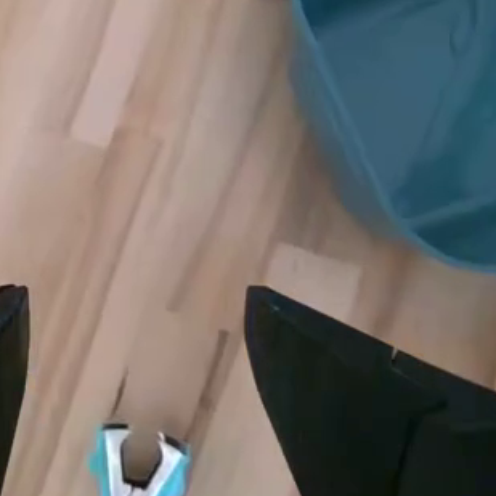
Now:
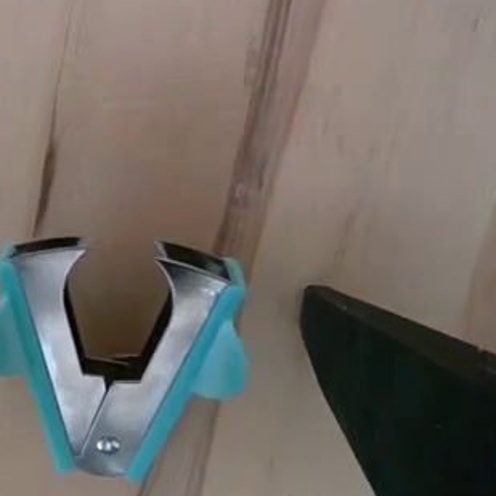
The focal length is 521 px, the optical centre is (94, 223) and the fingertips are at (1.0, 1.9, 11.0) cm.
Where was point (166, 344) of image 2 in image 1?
[157, 475]
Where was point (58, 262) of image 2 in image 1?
[120, 435]
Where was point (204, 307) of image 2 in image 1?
[173, 463]
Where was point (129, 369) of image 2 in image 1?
[142, 483]
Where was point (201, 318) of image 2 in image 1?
[172, 467]
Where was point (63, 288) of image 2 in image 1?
[120, 445]
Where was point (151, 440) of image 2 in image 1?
out of view
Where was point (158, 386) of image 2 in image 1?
[152, 494]
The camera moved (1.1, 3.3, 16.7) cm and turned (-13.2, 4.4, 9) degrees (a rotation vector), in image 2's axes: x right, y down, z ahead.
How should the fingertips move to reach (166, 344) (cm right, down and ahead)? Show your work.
Match in image 1: (157, 475)
Lens distortion: small, but the point shifts too little to triangulate reliably
Depth by eye ~ 9.5 cm
Right of the camera = (x - centre x) * depth / focal length = (166 - 94) * 9.5 / 521 = 1.3 cm
Down from the camera = (y - centre y) * depth / focal length = (344 - 223) * 9.5 / 521 = 2.2 cm
Offset = (right, down, depth) - fingertips = (1.3, 2.2, 9.5) - (1.0, 1.9, 11.0) = (0.3, 0.3, -1.5) cm
Would the fingertips close on that exact spot? yes
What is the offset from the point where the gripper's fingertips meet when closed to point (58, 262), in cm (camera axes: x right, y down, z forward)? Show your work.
Match in image 1: (120, 435)
Lens distortion: too large to triangulate
Depth by eye ~ 9.4 cm
Right of the camera = (x - centre x) * depth / focal length = (58 - 94) * 9.4 / 521 = -0.6 cm
Down from the camera = (y - centre y) * depth / focal length = (262 - 223) * 9.4 / 521 = 0.7 cm
Offset = (right, down, depth) - fingertips = (-0.6, 0.7, 9.4) - (1.0, 1.9, 11.0) = (-1.6, -1.2, -1.6) cm
Would the fingertips close on that exact spot? maybe
